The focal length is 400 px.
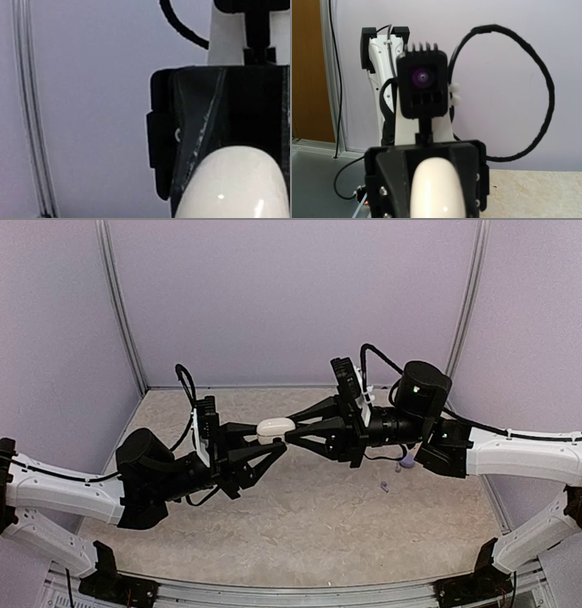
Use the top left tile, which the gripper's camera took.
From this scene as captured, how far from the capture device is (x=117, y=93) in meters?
0.835

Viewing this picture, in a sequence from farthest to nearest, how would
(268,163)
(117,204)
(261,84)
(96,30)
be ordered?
1. (117,204)
2. (96,30)
3. (261,84)
4. (268,163)

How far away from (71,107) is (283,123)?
0.801 metres

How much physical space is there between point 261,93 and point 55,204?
0.903m

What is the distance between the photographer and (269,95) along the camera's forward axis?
159 mm

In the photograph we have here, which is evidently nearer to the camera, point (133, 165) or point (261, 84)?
point (261, 84)

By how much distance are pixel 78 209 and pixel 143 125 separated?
11.70 inches

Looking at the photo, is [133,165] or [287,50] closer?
[287,50]

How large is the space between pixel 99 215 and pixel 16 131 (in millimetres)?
273

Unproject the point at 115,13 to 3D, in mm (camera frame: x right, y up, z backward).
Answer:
(-63, 191, -800)

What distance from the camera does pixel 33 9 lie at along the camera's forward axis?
891 mm

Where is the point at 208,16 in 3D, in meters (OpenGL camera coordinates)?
(0.115, 0.171, -0.717)

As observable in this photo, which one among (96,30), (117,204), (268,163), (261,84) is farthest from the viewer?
(117,204)

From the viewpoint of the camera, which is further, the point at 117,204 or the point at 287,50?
the point at 117,204

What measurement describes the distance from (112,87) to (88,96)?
6.6 centimetres

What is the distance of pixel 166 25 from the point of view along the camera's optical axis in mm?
757

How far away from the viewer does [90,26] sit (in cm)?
83.1

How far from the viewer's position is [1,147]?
86.1 centimetres

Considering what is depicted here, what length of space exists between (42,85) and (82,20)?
0.619ft

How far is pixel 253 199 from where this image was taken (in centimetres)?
7.2

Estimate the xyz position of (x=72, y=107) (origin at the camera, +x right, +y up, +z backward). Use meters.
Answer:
(-0.163, 0.001, -0.894)

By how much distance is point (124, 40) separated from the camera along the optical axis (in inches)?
31.57

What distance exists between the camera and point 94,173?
90.7 centimetres
